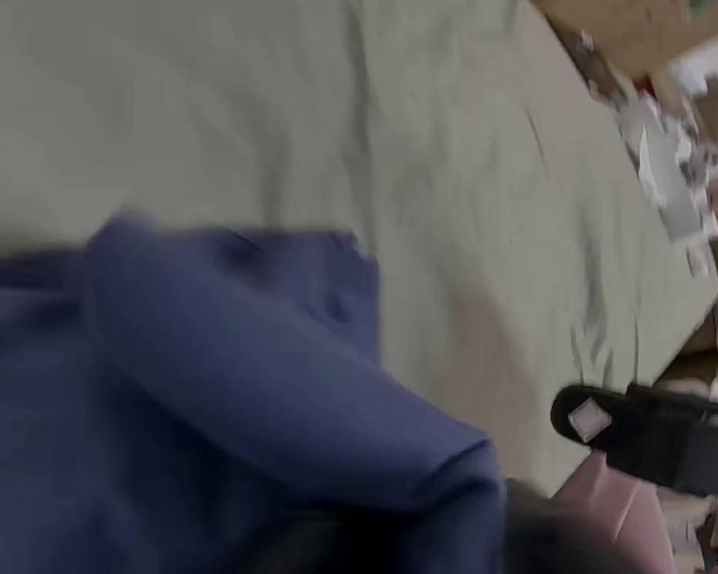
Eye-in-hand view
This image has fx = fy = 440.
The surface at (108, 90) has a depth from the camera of 176 mm.
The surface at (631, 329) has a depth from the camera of 395 mm.
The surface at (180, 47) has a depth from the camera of 203 mm.
